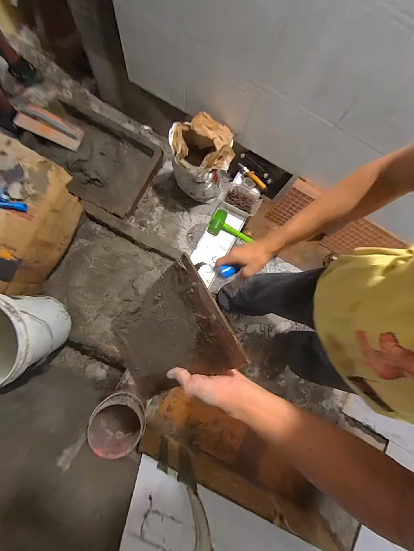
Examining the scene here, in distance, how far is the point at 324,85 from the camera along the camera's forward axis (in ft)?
2.461

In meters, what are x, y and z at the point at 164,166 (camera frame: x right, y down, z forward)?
(-0.236, -0.612, 1.288)

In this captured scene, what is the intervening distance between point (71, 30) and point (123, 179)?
0.861m

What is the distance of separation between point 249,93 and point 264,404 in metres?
0.995

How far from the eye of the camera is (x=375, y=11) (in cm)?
57.1

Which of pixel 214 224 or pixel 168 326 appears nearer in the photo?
pixel 168 326

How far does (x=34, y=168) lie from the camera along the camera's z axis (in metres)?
0.868

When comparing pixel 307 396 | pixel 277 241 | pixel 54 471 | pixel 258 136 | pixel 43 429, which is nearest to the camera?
pixel 277 241

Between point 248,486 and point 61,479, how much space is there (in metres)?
0.805

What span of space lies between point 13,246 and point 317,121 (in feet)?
3.983

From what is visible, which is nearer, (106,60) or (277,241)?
(277,241)

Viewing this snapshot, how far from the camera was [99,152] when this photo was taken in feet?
3.778

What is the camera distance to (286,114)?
86.6 cm

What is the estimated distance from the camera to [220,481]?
94.5 cm

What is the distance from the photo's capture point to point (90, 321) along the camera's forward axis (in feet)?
3.508

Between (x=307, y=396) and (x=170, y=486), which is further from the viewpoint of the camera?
(x=307, y=396)

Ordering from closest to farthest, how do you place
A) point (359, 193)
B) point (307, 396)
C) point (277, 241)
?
point (359, 193) → point (277, 241) → point (307, 396)

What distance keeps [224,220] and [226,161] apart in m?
0.265

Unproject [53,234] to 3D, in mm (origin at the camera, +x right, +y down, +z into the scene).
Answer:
(-613, -166, 918)

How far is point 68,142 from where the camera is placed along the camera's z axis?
1128 millimetres

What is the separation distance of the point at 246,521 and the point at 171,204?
1380mm

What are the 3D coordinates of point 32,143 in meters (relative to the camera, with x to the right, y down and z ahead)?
(-0.875, -0.663, 1.148)

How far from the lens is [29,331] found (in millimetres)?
739
